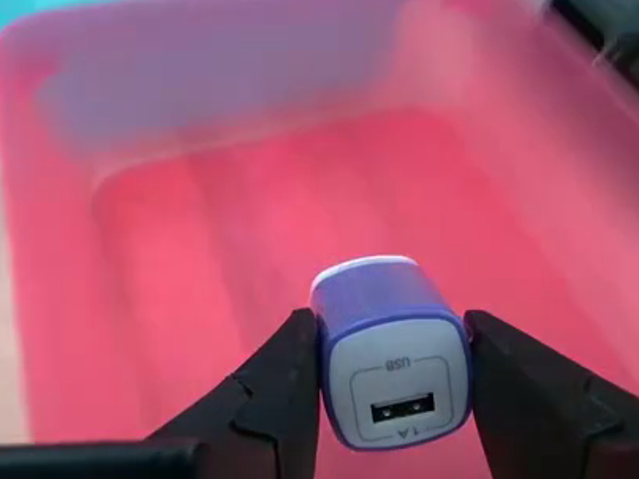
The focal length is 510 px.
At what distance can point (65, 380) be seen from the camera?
0.130m

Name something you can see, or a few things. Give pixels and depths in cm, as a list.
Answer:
- small blue charger (386, 364): 9.3 cm

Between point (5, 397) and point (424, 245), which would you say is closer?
point (5, 397)

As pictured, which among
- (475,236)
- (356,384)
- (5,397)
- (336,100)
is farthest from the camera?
(336,100)

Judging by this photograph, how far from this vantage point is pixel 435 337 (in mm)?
93

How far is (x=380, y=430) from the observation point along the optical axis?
9.4cm

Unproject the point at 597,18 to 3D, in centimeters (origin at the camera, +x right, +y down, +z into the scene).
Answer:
(12.2, -9.7, 21.8)

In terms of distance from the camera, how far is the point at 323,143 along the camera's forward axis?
0.233m

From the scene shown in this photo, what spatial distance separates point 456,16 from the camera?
216 millimetres

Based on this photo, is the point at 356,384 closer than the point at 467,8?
Yes

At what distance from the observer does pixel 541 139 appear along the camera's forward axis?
0.202m

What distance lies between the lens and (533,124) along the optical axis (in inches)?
8.01

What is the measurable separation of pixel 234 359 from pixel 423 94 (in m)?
0.153

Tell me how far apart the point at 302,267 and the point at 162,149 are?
0.079m

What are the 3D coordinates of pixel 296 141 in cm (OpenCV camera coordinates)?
(-1.0, -4.4, 23.3)

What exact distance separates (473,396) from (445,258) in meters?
0.113

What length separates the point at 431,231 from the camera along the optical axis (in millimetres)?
210
